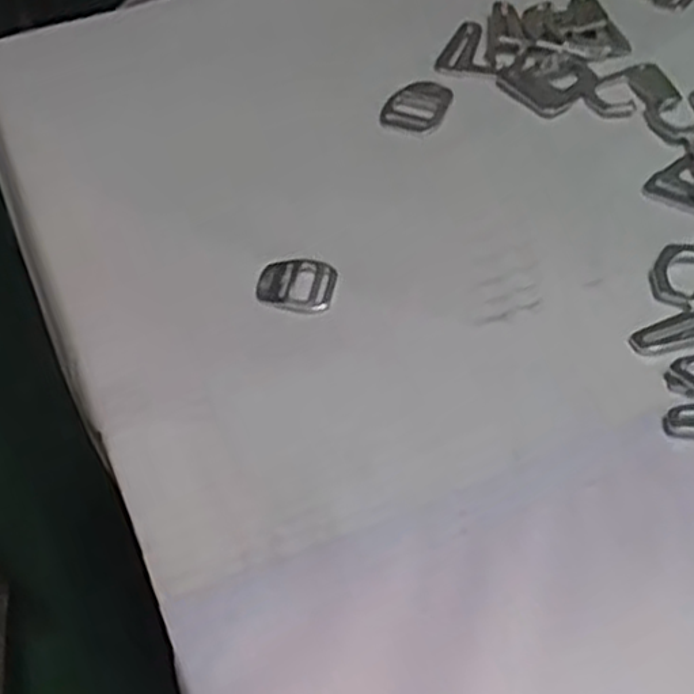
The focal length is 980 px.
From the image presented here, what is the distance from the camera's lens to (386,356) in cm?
47.5

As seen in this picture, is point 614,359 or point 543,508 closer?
point 543,508

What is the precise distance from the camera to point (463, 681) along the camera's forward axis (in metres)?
0.349

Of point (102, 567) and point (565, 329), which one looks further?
point (102, 567)

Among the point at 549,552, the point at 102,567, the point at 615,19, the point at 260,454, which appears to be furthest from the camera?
the point at 102,567

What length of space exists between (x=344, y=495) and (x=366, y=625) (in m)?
0.068

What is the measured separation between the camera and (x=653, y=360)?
1.472 ft

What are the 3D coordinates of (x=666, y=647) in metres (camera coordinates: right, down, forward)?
(0.119, 0.112, 0.357)

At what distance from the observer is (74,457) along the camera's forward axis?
1127 millimetres

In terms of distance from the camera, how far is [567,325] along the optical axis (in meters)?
0.472

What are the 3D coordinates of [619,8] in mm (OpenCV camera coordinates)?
(185, -228, 667)

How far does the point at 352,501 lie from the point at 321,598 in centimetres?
5.1

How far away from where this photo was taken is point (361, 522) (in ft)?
1.332

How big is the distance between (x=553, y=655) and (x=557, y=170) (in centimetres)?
29.3

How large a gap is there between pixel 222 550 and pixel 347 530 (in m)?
0.052

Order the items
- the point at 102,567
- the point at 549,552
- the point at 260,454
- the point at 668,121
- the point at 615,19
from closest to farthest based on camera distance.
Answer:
the point at 549,552 < the point at 260,454 < the point at 668,121 < the point at 615,19 < the point at 102,567

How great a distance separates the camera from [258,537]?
0.405 metres

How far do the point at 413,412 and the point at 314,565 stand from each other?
0.091 metres

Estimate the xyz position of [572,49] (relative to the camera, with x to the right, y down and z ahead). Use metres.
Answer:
(0.144, -0.190, 0.630)

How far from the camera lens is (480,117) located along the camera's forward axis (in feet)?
1.948

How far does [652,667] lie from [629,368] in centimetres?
14.5

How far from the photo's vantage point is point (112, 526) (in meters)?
1.161
